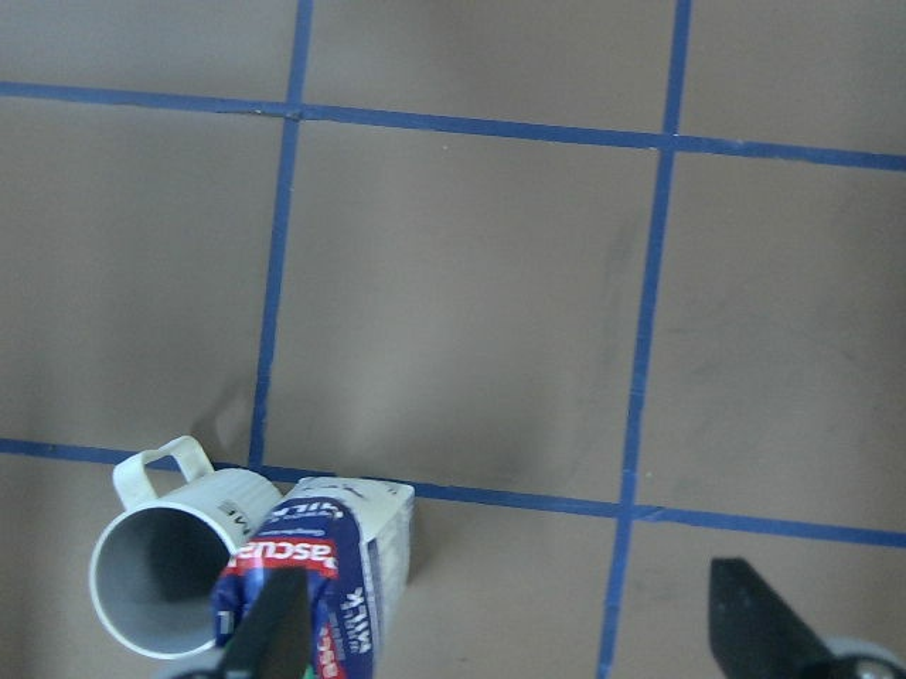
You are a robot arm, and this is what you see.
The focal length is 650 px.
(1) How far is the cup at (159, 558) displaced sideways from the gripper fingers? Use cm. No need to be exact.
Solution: Seen from the wrist camera, the cup at (159, 558) is offset from the fingertips by 19 centimetres to the left.
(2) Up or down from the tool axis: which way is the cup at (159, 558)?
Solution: To aim directly at the cup at (159, 558), the end effector must shift, in its own frame, down.
